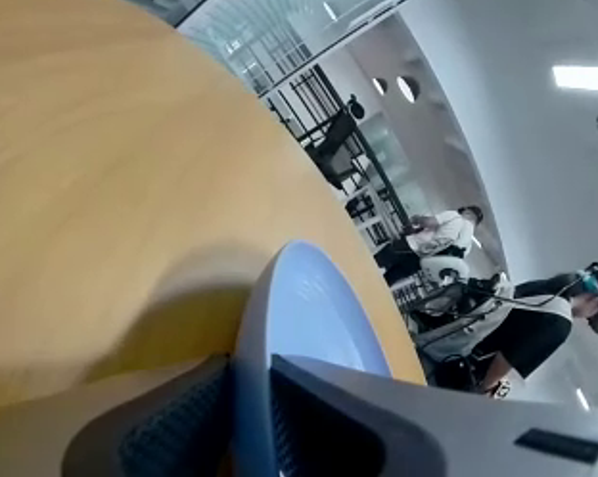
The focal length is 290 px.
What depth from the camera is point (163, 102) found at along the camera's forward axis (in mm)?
197

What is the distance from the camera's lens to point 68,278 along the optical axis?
0.09 metres

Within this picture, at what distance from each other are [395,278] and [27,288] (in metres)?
3.07

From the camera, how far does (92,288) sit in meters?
0.09

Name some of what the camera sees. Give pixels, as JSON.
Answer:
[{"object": "plate", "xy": [301, 303]}]

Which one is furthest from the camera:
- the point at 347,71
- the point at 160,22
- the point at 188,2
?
the point at 347,71

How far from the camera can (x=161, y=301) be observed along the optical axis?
4.87 inches

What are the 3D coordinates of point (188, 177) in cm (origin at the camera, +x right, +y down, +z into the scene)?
(-7.6, -4.3, 18.7)

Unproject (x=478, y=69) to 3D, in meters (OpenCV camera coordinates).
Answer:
(2.242, -1.953, 3.002)

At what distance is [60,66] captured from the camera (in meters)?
0.11

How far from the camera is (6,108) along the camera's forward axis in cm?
7.7

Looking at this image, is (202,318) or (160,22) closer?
(202,318)

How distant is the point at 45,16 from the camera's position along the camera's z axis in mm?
106

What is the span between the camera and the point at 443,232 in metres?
2.54

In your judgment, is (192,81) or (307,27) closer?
(192,81)

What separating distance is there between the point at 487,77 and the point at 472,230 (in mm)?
2080

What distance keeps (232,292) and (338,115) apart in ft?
9.88

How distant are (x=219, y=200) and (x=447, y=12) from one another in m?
4.00
